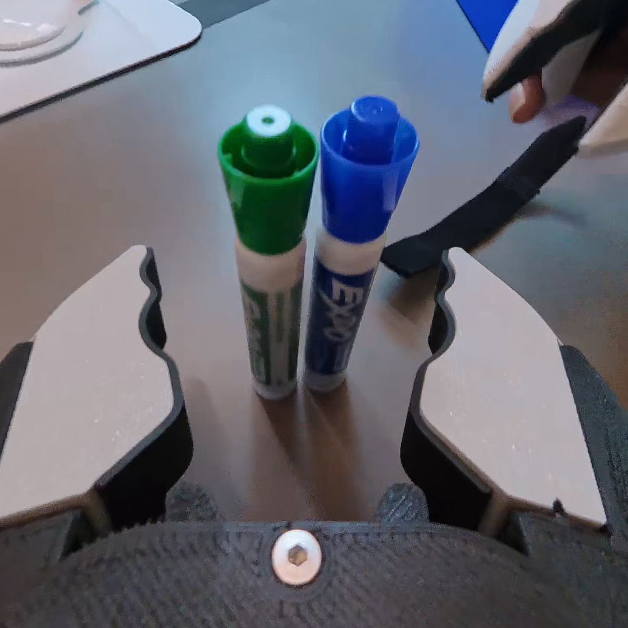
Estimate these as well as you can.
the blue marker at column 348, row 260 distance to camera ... 9.6 cm
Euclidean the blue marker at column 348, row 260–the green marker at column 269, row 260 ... 1.9 cm
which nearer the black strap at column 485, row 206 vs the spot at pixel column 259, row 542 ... the spot at pixel column 259, row 542
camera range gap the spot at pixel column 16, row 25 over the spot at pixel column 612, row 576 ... 21.3 cm
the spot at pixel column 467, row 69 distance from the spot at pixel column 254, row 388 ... 28.4 cm
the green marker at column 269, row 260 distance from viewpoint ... 9.0 cm
